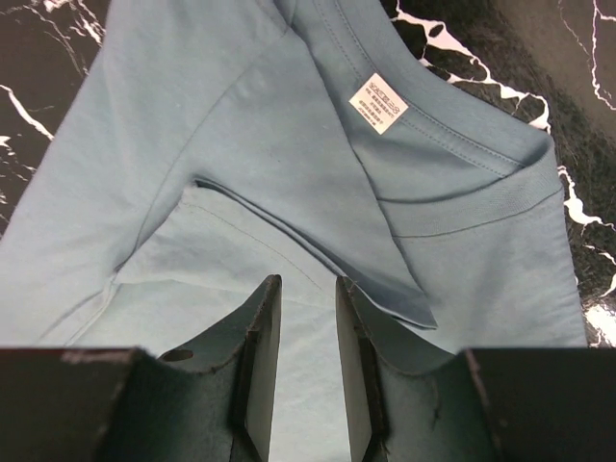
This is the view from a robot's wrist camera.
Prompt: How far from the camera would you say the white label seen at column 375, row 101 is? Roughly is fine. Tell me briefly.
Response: The camera is 20 cm from the white label seen at column 375, row 101.

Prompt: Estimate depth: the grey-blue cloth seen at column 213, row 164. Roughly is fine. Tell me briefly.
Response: Roughly 25 cm.

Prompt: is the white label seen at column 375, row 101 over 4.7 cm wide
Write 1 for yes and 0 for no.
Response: 0

